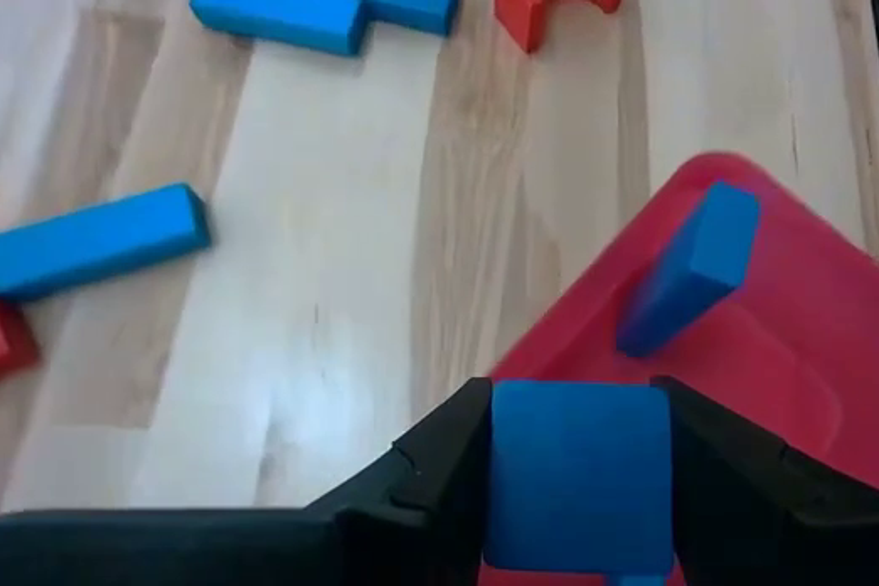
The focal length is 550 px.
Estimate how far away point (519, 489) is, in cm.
8.4
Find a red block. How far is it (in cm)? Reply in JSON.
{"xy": [526, 27], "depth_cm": 25.8}
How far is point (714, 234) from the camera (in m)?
0.150
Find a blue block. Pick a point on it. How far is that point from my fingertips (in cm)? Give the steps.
Where the fingertips would meet: pixel (564, 403), depth ≈ 11.0 cm
Blue block: pixel (91, 245), depth ≈ 20.9 cm
Ahead = object depth - fingertip depth = 20.9 - 11.0 = 9.9 cm
Right of the fingertips ≈ -17.4 cm
Down from the fingertips ≈ -4.4 cm
Distance = sqrt(ahead^2 + right^2 + down^2) = sqrt(9.9^2 + (-17.4)^2 + (-4.4)^2) = 20.5 cm
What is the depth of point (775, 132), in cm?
27.4
